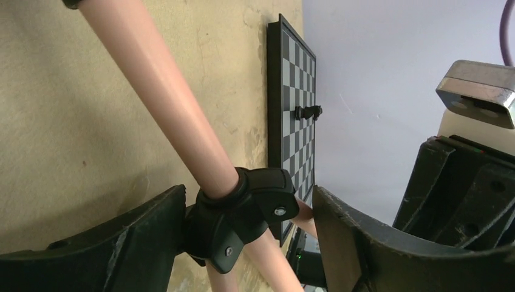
The gripper must shift which way to line up with the pink leg tube near <120, 21>, left or right?
a. left b. right
a
How far is it from the fingertips to the black clamp near <226, 222>?
a. 0.03 meters b. 0.05 meters
a
